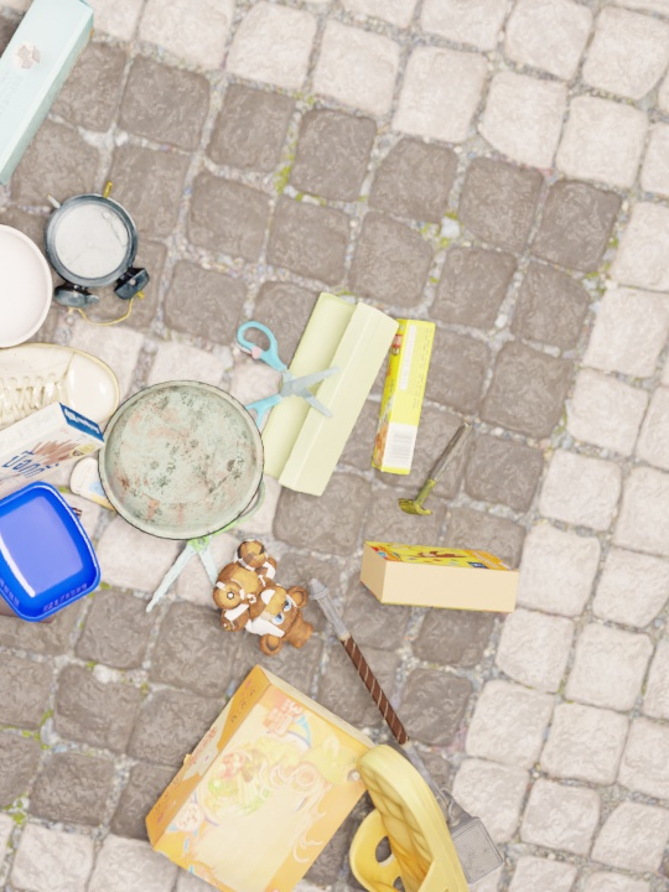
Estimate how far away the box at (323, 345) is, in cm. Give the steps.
Opposite edges: (362, 302), (284, 487)
Actual size across the view ≈ 19.2 cm
Apparent size = sqrt((362 - 284)^2 + (487 - 302)^2) = 201 px
Focal length ≈ 1140 px
Distance from the camera = focal length * actual size / apparent size = 1140 * 19.2 / 201 = 108.9 cm
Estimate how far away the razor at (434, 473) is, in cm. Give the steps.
Opposite edges: (472, 423), (401, 509)
Actual size across the view ≈ 10.9 cm
Apparent size = sqrt((472 - 401)^2 + (509 - 423)^2) = 112 px
Distance from the camera = focal length * actual size / apparent size = 1140 * 10.9 / 112 = 110.9 cm
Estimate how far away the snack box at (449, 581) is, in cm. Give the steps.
Opposite edges: (360, 571), (517, 583)
Actual size across the view ≈ 15.2 cm
Apparent size = sqrt((517 - 360)^2 + (583 - 571)^2) = 157 px
Distance from the camera = focal length * actual size / apparent size = 1140 * 15.2 / 157 = 110.4 cm
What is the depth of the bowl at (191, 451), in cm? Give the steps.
Opposite edges: (98, 460), (263, 460)
Actual size across the view ≈ 15.3 cm
Apparent size = 263 - 98 = 165 px
Distance from the camera = focal length * actual size / apparent size = 1140 * 15.3 / 165 = 105.7 cm
